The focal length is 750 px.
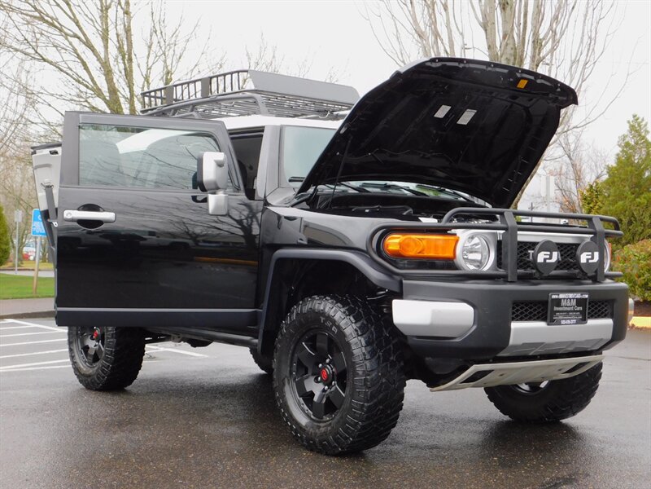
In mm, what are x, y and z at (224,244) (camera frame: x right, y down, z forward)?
(-650, 3, 4832)

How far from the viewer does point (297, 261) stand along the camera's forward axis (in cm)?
460

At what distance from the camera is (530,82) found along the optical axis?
15.4 ft

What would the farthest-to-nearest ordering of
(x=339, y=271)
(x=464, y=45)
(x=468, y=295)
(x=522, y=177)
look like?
(x=464, y=45)
(x=522, y=177)
(x=339, y=271)
(x=468, y=295)

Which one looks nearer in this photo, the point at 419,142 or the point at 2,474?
the point at 2,474

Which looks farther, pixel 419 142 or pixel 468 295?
pixel 419 142

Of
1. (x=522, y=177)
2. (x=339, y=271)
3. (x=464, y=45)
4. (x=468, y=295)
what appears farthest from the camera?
(x=464, y=45)

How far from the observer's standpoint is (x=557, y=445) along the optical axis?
4691 mm

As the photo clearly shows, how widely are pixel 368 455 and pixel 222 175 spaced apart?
188 cm

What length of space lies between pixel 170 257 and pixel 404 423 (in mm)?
2009

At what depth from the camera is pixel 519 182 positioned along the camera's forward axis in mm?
5594

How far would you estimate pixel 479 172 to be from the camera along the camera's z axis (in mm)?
5488

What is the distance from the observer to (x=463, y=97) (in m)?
4.77

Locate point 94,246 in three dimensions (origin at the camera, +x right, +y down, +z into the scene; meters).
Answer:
(-1.47, 0.01, 4.79)

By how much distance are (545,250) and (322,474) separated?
5.54 ft

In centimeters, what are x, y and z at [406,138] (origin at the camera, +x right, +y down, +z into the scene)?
(53, -68, 489)

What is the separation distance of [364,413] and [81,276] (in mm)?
2054

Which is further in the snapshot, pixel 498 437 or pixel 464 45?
pixel 464 45

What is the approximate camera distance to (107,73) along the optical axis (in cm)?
1795

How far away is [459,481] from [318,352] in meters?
1.08

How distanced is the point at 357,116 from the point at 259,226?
986mm

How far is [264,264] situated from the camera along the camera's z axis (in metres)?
4.79

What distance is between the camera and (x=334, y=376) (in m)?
4.31
